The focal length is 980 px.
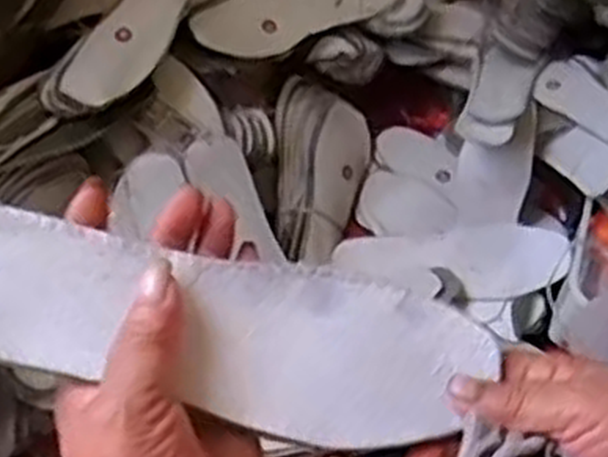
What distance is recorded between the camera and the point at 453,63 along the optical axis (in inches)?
41.01

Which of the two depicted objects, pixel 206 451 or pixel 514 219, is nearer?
pixel 206 451

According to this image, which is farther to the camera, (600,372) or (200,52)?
(200,52)

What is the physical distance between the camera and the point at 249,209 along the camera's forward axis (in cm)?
88.5

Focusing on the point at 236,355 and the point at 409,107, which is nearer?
the point at 236,355

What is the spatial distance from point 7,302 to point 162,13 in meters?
0.61

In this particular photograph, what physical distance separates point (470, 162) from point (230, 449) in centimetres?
59.9

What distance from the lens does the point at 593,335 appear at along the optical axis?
0.73 m

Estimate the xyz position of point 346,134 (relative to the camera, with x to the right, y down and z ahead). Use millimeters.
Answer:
(44, -98, 1020)

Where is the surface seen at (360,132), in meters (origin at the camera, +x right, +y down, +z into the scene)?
(0.060, -0.101, 1.028)

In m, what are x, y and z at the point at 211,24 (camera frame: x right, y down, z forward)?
(-0.091, -0.202, 0.979)

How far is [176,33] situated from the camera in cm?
95.3

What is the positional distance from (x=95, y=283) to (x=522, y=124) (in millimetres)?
610

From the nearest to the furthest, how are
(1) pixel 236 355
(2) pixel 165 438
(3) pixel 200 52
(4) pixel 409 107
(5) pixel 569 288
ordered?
(2) pixel 165 438
(1) pixel 236 355
(5) pixel 569 288
(3) pixel 200 52
(4) pixel 409 107

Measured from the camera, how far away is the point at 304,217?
3.161 ft

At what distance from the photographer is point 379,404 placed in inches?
15.59

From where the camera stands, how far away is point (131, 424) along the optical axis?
13.39 inches

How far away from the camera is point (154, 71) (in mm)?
936

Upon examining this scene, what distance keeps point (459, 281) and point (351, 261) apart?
10.7cm

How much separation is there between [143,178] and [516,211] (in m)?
0.35

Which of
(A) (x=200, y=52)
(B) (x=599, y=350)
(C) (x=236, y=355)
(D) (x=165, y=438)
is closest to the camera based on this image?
(D) (x=165, y=438)

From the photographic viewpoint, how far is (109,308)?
372mm
